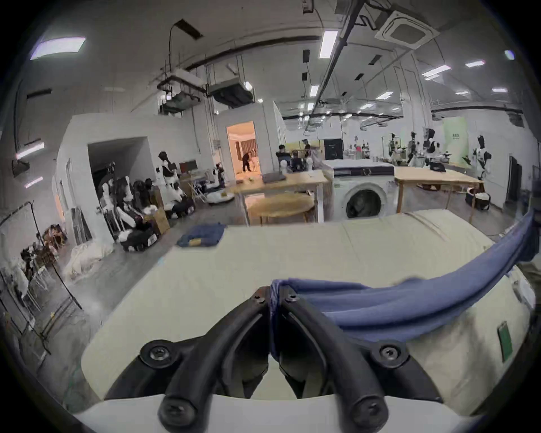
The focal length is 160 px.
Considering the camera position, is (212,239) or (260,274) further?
(212,239)

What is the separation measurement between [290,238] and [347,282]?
321 millimetres

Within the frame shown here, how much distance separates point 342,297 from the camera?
0.36 meters

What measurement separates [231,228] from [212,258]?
0.854 feet

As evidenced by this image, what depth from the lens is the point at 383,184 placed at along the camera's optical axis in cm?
117.2

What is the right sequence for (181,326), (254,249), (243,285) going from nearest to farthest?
(181,326) < (243,285) < (254,249)

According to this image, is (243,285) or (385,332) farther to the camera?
(243,285)

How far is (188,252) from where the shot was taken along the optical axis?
2.170 ft

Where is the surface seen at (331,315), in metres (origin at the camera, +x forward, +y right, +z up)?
(0.249, 0.114, -0.183)

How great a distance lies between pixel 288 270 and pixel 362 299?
25.8 centimetres

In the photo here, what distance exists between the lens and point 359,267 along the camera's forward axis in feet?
1.56

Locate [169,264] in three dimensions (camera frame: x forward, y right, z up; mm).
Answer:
(584, -436, -205)

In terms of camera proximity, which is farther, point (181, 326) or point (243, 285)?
point (243, 285)

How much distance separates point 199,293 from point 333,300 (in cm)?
40.2

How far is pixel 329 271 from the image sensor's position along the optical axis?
0.49 m

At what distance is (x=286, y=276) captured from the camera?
1.621 feet

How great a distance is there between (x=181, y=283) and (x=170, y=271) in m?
0.11

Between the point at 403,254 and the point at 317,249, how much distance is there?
35.9 centimetres

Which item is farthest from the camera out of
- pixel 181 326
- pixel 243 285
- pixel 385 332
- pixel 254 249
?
pixel 254 249

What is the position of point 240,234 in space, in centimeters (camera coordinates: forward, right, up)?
(77.2, -14.7, -8.6)

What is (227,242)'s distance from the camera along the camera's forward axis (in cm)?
72.2

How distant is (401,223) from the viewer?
65.9 centimetres

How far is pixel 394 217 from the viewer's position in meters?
0.73
